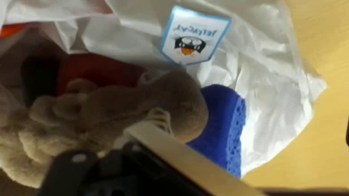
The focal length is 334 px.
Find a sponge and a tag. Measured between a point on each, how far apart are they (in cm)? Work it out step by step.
Sponge: at (219, 120), depth ≈ 20.5 cm
Tag: at (195, 36), depth ≈ 19.4 cm
Difference in the image plane ≈ 5.3 cm
Depth difference = 20.5 - 19.4 = 1.1 cm
Total distance = √(difference in the image plane² + depth difference²) = √(5.3² + 1.1²) = 5.4 cm
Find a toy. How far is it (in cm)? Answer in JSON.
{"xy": [109, 113], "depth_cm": 18.6}
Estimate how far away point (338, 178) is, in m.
0.604
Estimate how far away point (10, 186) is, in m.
0.218
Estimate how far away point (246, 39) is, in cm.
19.1
